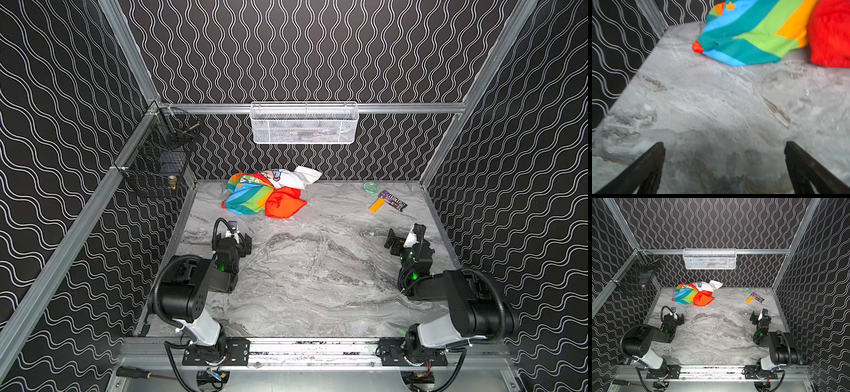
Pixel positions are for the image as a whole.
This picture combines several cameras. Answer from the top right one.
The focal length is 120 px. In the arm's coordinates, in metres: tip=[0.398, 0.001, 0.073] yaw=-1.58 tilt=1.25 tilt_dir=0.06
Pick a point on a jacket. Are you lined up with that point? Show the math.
Jacket: pixel (753, 29)
Going straight down, the gripper lands at: (735, 169)
Gap right in the picture ≈ 0.050 m
Gap up in the picture ≈ 0.192 m
Picture right, in the arm's axes = (cos(yaw), sin(yaw)) = (cos(-1.58), sin(-1.58)) = (-0.009, -1.000)
Picture up, in the arm's axes = (-sin(yaw), cos(yaw)) = (1.000, -0.009)
Move = gap right × picture right + gap up × picture up = 0.050 × (-0.009, -1.000) + 0.192 × (1.000, -0.009) = (0.192, -0.052) m
Goal = tip + move = (0.398, 0.001) + (0.192, -0.052) = (0.590, -0.051) m
Length of the move = √(0.192² + (-0.052)²) = 0.199 m
Lined up (within 0.02 m)? 0.199 ≥ 0.02, so no
